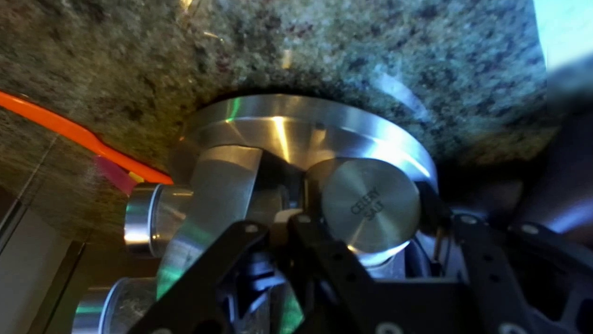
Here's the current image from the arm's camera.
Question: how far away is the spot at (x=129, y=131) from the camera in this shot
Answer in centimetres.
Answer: 26.2 centimetres

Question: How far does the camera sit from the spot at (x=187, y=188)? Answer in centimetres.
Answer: 20.6 centimetres

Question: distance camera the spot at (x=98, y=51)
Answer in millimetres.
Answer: 193 millimetres

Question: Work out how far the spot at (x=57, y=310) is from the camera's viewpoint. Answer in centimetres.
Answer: 53.7 centimetres

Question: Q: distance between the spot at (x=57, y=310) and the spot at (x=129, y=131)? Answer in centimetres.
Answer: 44.3 centimetres

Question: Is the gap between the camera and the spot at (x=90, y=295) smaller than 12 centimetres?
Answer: no

